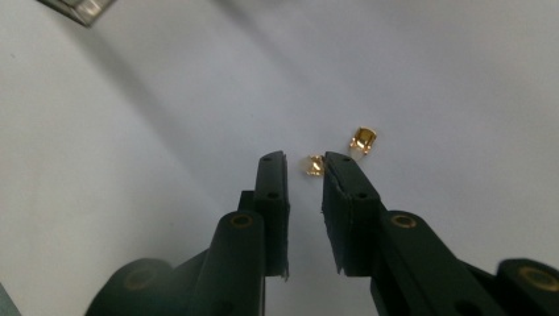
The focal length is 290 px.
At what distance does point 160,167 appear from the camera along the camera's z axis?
0.477 feet

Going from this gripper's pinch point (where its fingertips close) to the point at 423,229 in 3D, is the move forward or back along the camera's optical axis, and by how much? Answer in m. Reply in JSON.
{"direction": "back", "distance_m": 0.045}

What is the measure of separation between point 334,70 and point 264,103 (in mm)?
37

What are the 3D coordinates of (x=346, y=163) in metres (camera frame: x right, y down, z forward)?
(0.022, 0.002, 0.093)

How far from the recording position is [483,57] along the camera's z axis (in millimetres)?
130

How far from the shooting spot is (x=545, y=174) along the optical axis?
0.13 meters

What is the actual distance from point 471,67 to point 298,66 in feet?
0.26

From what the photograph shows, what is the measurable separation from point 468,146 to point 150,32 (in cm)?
16.5

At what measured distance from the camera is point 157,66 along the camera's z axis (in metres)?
0.15

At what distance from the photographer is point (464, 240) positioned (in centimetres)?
12.9

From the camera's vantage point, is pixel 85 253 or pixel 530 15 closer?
pixel 530 15

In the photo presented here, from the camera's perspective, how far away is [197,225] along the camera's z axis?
143mm

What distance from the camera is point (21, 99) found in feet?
0.51

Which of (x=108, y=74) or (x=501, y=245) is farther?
(x=108, y=74)

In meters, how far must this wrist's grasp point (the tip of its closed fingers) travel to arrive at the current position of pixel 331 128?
0.04

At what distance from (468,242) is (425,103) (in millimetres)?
67

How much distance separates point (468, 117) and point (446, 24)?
45 millimetres

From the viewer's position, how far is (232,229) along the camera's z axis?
68mm

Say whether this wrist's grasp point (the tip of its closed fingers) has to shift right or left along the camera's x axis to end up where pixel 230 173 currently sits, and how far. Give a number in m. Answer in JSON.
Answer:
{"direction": "left", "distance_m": 0.033}

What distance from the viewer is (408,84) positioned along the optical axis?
0.13 metres

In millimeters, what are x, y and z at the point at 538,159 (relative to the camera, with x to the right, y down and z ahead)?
(116, 1, 127)

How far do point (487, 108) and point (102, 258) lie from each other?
0.20 meters

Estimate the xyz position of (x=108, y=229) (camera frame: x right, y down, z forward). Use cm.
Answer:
(-8.8, 3.7, 14.7)

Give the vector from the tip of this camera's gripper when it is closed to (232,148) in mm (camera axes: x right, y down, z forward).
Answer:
(-32, -11, 29)
